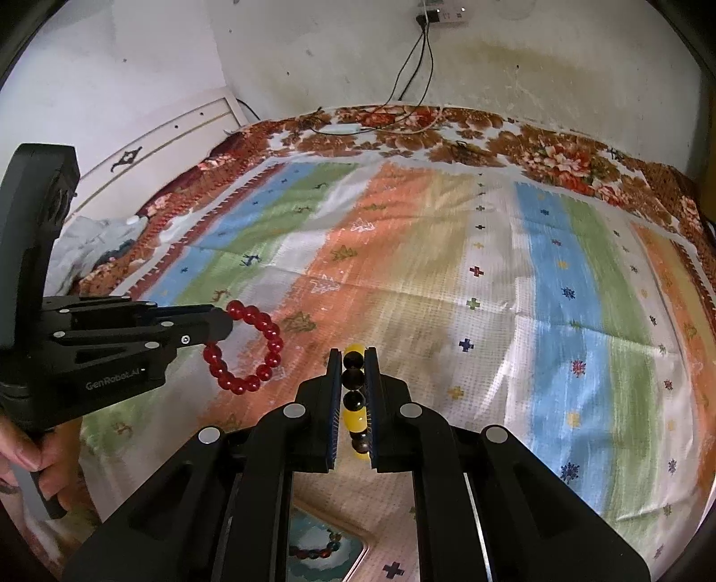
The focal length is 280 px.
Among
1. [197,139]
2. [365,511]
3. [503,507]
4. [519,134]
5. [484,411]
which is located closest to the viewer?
[503,507]

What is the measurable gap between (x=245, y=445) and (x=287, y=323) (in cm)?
26.0

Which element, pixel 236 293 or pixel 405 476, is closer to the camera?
pixel 405 476

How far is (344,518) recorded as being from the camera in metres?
0.17

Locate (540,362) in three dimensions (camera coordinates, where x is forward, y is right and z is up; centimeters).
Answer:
(23.7, 19.3, -7.3)

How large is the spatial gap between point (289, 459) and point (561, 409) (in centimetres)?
27.0

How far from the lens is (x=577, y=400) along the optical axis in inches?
7.88

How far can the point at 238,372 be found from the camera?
0.897 feet

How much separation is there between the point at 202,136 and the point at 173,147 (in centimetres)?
14.7

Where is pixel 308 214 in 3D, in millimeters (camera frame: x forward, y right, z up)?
(490, -90, 146)

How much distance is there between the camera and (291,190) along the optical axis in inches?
22.65

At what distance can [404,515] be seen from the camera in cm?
16.3

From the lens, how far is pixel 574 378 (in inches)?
8.51

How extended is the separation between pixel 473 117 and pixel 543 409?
33.68 inches

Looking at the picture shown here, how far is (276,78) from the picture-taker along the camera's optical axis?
85.3 cm

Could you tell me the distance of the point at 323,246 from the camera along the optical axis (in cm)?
41.5

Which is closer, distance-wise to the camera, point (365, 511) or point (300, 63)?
point (365, 511)
